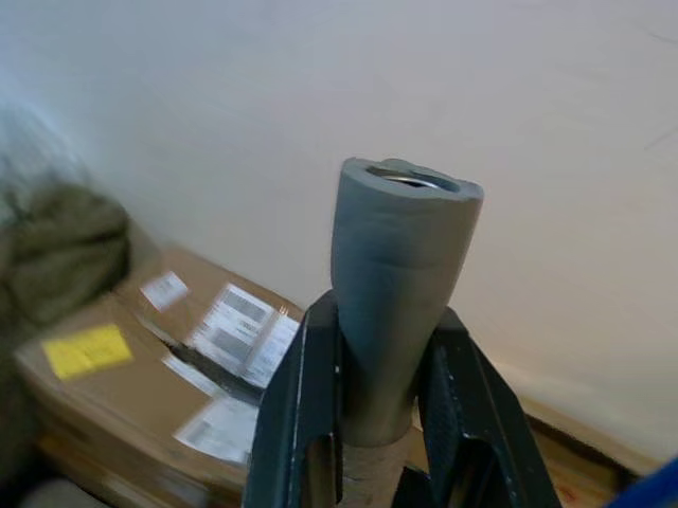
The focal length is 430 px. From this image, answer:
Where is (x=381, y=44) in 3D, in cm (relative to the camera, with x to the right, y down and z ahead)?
(4.6, -21.5, 45.7)

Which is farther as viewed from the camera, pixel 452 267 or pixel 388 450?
pixel 388 450

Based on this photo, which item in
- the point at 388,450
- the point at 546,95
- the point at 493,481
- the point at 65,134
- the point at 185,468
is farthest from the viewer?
the point at 65,134

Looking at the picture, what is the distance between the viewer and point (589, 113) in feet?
1.38

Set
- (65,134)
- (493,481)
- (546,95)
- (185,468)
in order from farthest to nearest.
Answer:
(65,134), (185,468), (546,95), (493,481)

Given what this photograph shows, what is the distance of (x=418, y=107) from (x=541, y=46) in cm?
13.0

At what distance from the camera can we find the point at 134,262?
847 mm

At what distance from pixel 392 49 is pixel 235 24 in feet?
0.63

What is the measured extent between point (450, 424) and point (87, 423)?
2.086 ft

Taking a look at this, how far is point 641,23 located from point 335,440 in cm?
46.1

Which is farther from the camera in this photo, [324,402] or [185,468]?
[185,468]

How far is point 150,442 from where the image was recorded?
54.5cm

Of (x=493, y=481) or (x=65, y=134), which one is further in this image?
(x=65, y=134)

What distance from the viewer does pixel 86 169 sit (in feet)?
2.47

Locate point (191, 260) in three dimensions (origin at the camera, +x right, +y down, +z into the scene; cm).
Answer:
(-26.1, 2.4, 76.2)

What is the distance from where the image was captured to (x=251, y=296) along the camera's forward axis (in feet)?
2.44

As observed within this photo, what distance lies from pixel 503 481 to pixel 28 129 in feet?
2.82

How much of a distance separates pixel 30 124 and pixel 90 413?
1.585 feet

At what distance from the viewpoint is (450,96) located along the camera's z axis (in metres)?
0.46

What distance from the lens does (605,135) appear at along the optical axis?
16.82 inches

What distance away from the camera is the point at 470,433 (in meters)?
0.07

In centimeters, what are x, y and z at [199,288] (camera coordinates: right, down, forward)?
(-23.9, 7.1, 73.8)

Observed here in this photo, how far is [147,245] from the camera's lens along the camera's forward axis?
809 millimetres
